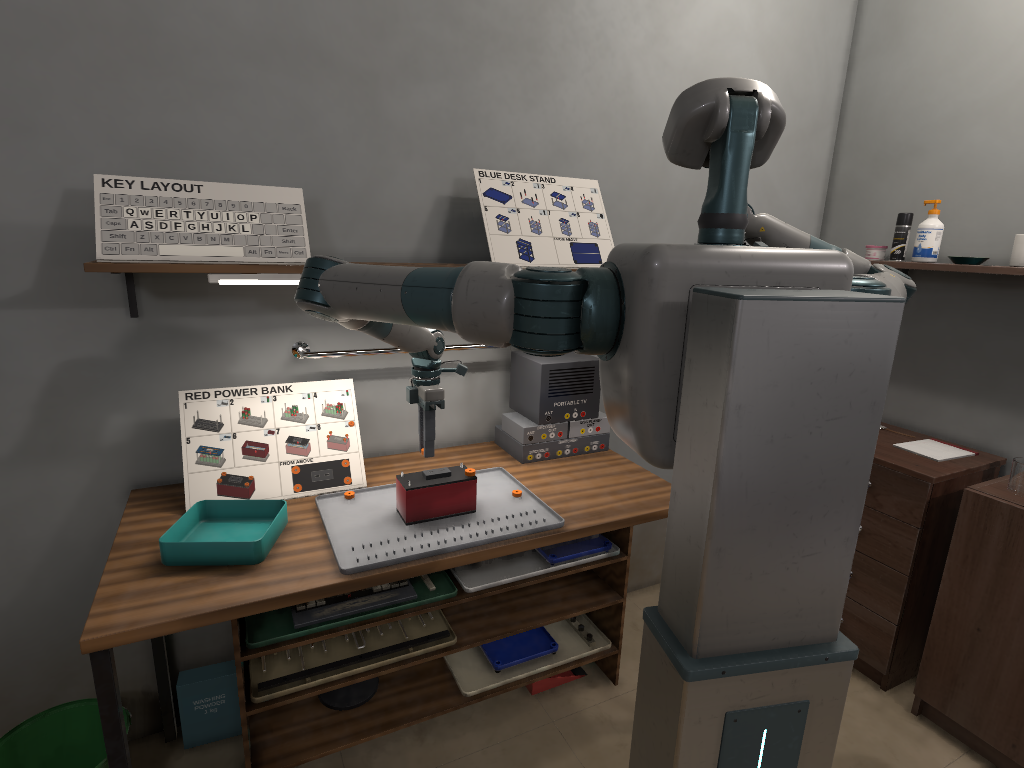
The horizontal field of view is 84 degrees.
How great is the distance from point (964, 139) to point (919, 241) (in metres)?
0.363

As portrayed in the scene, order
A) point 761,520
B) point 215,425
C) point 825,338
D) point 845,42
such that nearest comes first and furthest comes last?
point 825,338
point 761,520
point 215,425
point 845,42

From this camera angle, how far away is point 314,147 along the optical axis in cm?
146.0

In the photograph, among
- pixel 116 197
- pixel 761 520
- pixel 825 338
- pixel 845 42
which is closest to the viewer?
pixel 825 338

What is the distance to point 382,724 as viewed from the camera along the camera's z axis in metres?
1.524

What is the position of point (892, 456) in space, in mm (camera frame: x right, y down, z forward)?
(1232, 235, 1834)

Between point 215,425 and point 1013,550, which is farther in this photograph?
point 1013,550

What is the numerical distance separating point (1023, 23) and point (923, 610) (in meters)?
1.869

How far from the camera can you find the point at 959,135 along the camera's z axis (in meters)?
1.909

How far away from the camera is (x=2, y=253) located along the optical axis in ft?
4.061

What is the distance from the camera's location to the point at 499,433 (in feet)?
6.024

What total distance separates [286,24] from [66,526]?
1.350 meters

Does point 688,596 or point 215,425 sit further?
point 215,425

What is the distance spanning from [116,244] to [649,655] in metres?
1.279

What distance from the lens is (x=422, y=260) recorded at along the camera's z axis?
165.5 cm

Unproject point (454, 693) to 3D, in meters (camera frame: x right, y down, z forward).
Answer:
(-0.166, 0.894, 1.637)

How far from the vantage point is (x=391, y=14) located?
4.812 ft

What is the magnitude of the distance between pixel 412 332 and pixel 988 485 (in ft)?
5.531

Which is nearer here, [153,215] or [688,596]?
[688,596]

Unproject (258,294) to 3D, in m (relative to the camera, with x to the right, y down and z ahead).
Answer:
(-0.663, -0.234, 1.483)

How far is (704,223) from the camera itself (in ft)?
2.520

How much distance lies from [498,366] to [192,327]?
2.867ft

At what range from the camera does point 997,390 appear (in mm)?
1869
